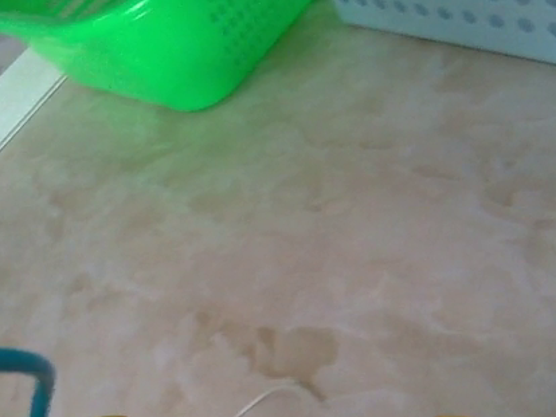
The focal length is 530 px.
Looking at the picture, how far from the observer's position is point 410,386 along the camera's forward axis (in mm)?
188

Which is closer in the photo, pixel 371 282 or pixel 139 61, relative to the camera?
pixel 371 282

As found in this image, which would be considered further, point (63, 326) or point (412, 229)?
point (63, 326)

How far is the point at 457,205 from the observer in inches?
9.01

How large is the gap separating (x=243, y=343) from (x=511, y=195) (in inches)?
5.13

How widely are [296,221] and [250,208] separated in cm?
3.1

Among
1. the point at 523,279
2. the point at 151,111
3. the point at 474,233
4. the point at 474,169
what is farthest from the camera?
the point at 151,111

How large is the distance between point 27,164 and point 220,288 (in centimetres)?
24.8

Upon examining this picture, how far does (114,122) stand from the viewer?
1.313 feet

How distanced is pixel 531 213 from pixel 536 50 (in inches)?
3.53

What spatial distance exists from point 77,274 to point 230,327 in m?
0.119

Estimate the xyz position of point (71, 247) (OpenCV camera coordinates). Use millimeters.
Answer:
(-128, 24, 326)

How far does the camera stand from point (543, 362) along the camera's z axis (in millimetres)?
175

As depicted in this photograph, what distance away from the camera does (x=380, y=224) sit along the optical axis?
0.786ft

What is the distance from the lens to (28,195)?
1.269 ft

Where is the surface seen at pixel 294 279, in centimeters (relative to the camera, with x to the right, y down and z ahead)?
(0.8, 3.3, 24.0)

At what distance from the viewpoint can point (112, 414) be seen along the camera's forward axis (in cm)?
23.9

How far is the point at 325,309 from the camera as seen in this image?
22.3cm

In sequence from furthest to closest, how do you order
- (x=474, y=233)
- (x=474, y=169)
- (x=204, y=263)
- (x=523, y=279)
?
(x=204, y=263), (x=474, y=169), (x=474, y=233), (x=523, y=279)

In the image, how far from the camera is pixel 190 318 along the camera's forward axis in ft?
0.823

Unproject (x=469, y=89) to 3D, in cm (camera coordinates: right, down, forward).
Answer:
(9.7, -6.0, 27.0)

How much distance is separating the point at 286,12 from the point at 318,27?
24mm

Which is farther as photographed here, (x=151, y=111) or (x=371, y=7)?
(x=151, y=111)
